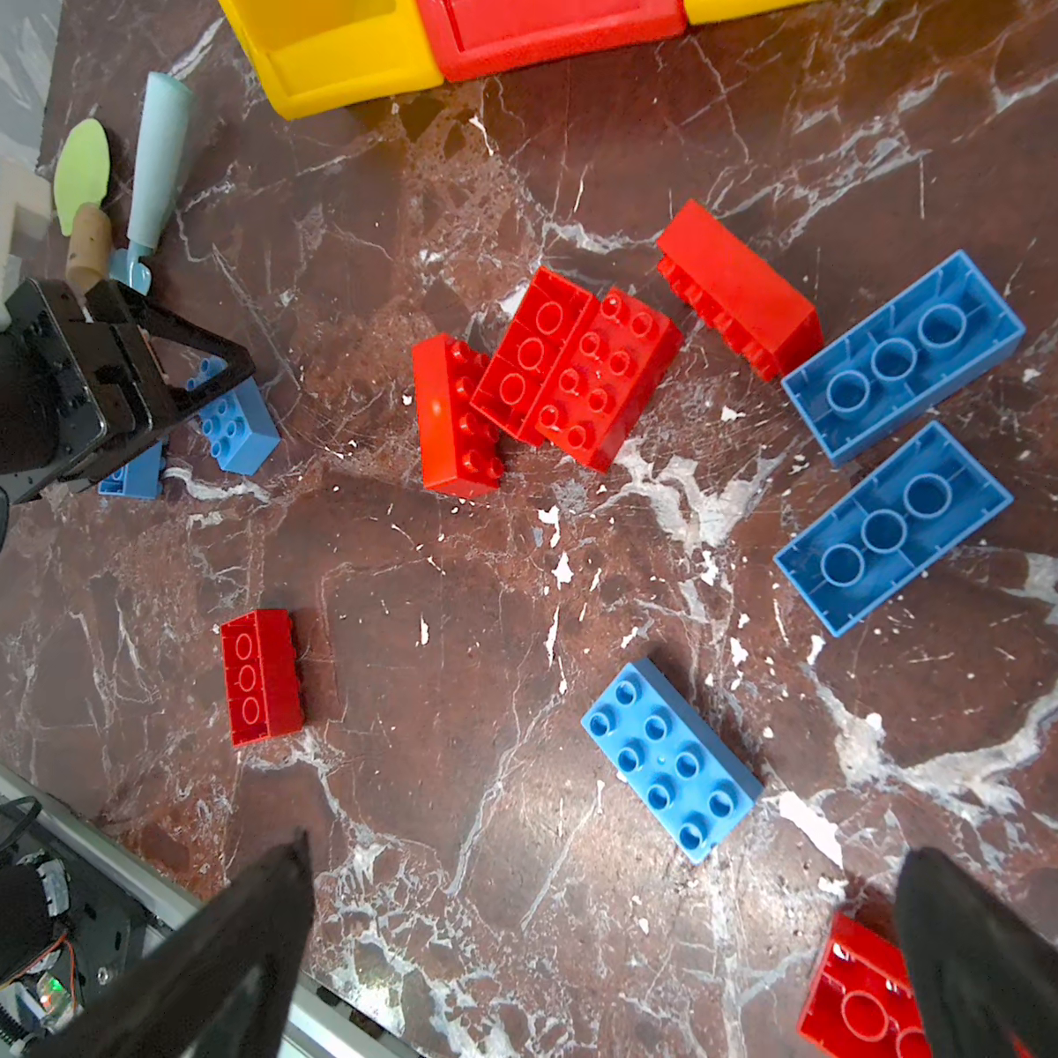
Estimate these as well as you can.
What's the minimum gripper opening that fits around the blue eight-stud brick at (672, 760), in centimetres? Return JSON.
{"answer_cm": 3.6}

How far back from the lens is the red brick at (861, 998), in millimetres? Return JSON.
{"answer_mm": 185}

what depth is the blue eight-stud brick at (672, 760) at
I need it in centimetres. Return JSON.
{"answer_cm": 21.7}

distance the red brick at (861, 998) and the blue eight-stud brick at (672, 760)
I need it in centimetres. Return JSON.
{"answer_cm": 8.6}

